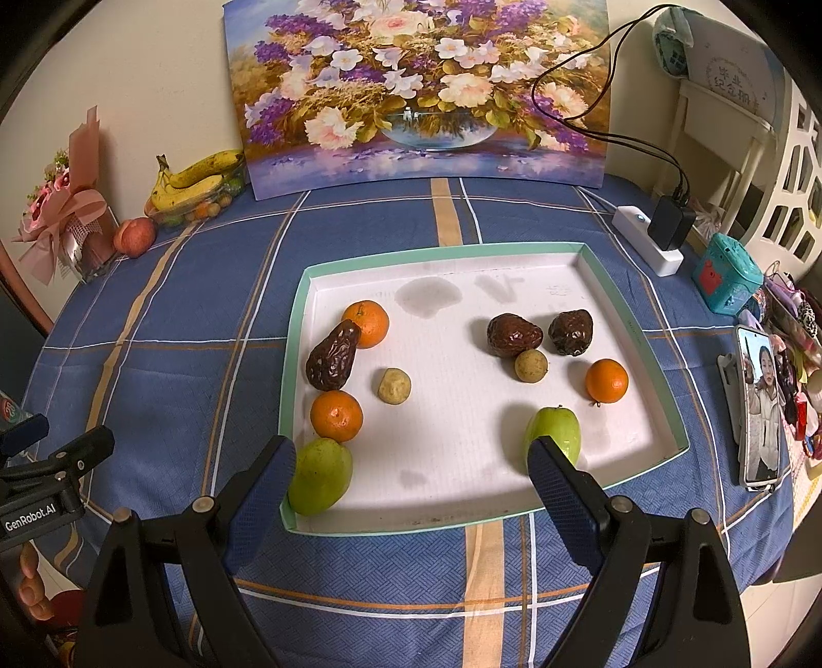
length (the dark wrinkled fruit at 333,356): 5.4 cm
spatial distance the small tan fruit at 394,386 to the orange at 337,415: 4.4 cm
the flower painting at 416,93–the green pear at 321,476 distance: 46.5 cm
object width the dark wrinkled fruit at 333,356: 3.0 cm
